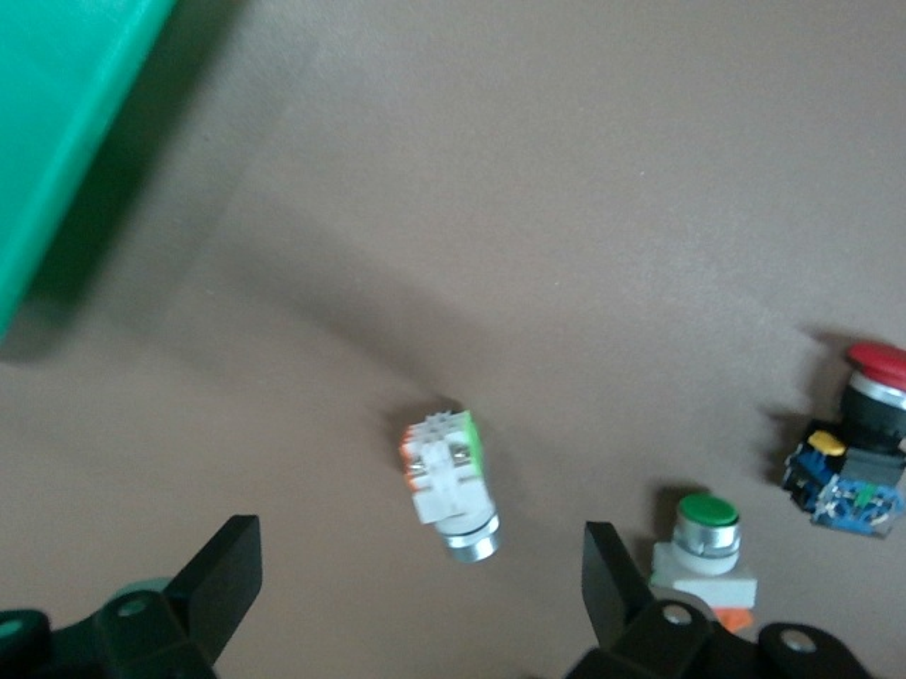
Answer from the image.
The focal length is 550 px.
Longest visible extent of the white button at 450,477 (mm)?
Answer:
66 mm
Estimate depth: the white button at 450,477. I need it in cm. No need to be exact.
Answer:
22 cm
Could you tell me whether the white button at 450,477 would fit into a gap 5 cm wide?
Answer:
Yes
